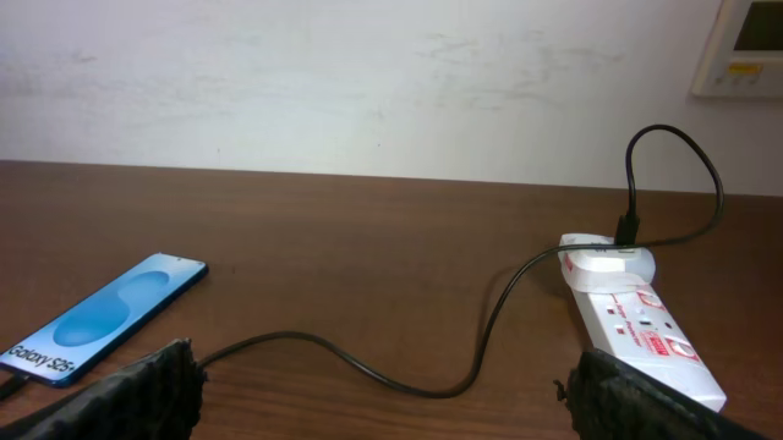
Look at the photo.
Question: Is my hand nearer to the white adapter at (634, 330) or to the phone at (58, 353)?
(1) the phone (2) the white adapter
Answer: 2

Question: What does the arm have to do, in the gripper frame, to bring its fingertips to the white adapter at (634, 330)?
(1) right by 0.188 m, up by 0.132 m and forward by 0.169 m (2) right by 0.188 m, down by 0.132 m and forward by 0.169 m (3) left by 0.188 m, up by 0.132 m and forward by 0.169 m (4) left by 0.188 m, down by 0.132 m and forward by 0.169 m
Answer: 2

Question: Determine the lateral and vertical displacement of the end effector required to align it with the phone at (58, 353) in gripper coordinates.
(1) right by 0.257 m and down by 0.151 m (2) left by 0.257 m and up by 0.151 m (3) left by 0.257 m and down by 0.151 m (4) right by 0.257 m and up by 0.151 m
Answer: 3

